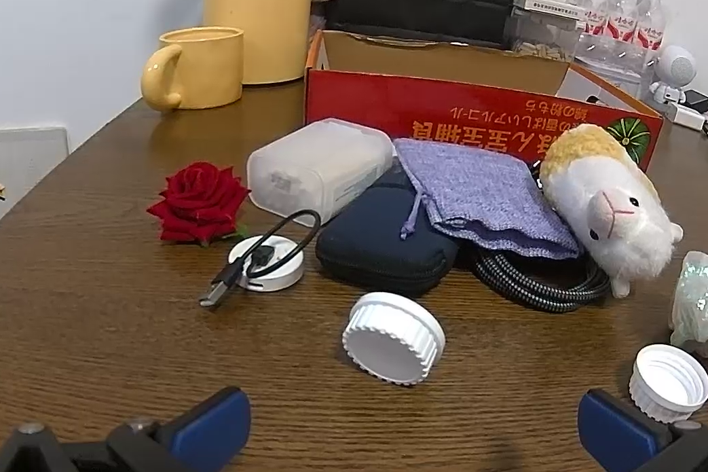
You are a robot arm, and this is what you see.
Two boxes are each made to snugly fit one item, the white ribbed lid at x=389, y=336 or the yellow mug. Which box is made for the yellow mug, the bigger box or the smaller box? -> the bigger box
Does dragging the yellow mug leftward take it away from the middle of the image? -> yes
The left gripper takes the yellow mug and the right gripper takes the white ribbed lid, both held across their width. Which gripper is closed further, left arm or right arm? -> right arm
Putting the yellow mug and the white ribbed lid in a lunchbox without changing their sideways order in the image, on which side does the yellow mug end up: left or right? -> left
